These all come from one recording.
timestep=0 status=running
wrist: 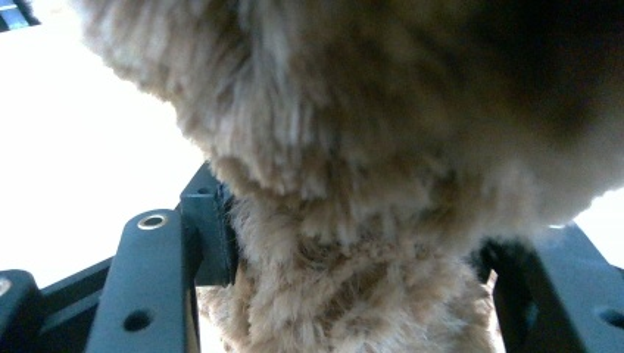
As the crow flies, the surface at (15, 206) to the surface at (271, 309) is 23 cm.
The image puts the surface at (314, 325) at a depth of 7 cm.
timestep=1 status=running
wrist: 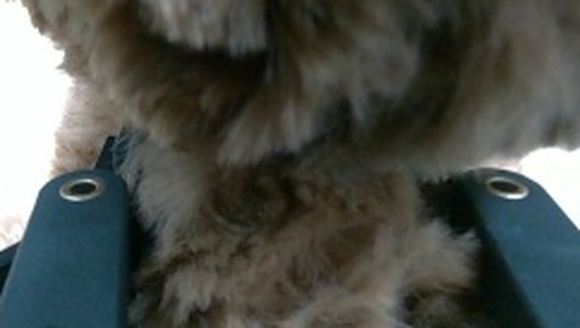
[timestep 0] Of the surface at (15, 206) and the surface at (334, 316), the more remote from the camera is the surface at (15, 206).
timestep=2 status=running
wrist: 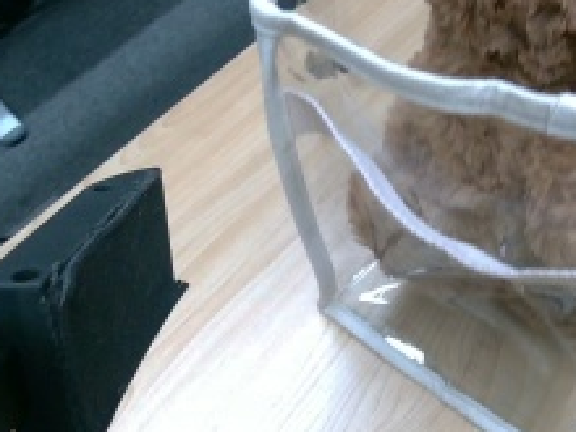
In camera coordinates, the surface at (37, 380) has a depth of 7 cm.
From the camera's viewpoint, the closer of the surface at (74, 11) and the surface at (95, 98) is the surface at (95, 98).
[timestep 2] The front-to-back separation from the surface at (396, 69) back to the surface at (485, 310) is 16 cm.
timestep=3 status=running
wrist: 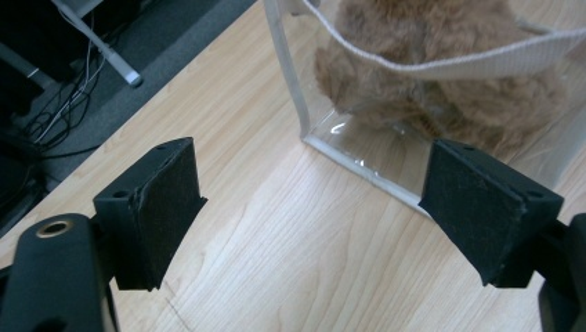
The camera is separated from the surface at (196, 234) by 31 cm.
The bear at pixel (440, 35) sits 18 cm from the camera.
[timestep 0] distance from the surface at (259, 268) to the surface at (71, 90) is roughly 33 cm
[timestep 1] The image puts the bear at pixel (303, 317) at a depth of 7 cm.
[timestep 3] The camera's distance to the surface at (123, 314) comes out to 29 cm.
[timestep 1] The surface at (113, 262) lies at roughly 6 cm from the camera.
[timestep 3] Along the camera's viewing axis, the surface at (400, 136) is 31 cm out.
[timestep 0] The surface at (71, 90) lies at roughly 30 cm from the camera.
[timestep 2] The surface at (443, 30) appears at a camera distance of 22 cm.
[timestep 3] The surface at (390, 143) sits 31 cm from the camera.
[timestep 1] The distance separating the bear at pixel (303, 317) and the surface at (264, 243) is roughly 1 cm.
